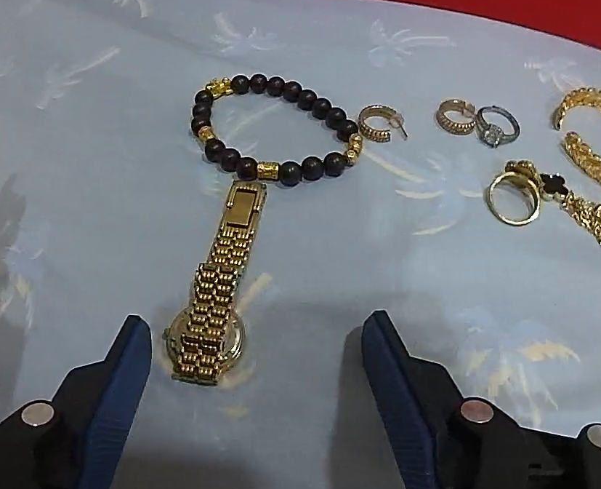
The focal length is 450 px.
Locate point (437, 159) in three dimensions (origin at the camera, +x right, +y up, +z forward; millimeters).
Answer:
(53, 31, 164)

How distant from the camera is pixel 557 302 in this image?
130mm

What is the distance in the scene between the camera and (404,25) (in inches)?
8.53

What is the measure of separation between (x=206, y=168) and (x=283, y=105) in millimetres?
45

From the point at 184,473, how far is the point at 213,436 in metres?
0.013

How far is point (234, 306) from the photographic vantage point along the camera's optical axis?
0.134 m

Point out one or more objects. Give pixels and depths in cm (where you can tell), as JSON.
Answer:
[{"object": "black bead bracelet", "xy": [299, 92]}, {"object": "hoop earring", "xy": [376, 123]}, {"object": "gold watch", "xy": [216, 292], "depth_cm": 12.9}, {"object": "chain", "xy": [599, 224]}]

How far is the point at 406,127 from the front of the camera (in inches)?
6.83

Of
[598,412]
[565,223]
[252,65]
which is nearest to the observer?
[598,412]

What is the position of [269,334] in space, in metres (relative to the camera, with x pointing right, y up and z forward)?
(-0.009, -0.026, 0.129)

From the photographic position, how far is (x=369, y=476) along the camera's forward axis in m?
0.106

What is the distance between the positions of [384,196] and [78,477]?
12.7 cm

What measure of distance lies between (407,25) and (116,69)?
155mm

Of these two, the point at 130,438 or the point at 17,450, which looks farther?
the point at 130,438

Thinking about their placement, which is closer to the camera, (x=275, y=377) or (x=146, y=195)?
(x=275, y=377)

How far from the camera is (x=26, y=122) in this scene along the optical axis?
0.184m

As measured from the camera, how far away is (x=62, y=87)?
0.197m

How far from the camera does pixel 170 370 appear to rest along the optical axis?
123mm
